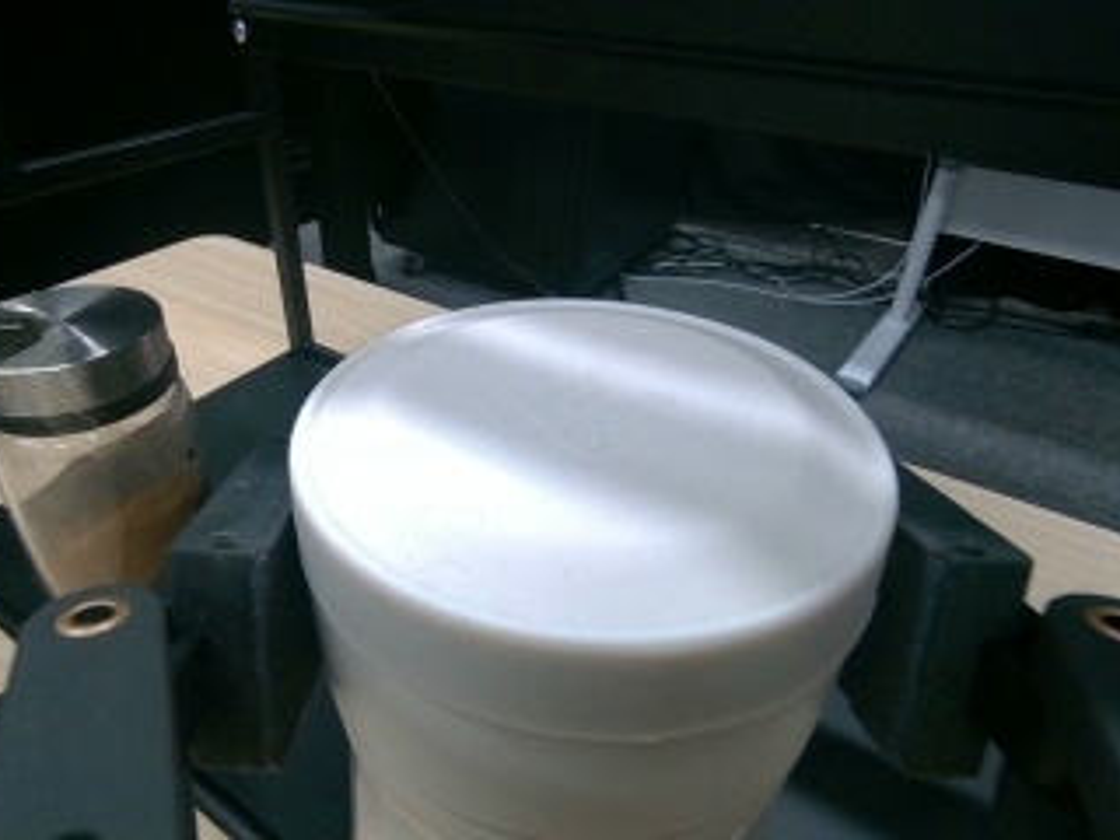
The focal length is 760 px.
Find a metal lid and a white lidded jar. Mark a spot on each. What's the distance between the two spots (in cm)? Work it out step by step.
Metal lid: pixel (71, 362), depth: about 22.4 cm
White lidded jar: pixel (593, 540), depth: about 6.5 cm
Gap in the image plane: about 13.6 cm
Depth gap = 22.4 - 6.5 = 15.9 cm
Distance = sqrt(gap in the image plane^2 + depth gap^2) = sqrt(13.6^2 + 15.9^2) = 20.9 cm
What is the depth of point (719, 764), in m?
0.065
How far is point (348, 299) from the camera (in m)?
0.540
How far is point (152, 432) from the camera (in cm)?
25.1
